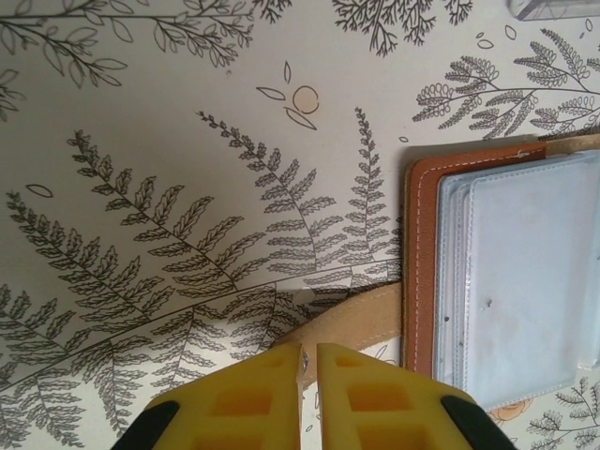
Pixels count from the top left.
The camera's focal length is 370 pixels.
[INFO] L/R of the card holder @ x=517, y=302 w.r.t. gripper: right
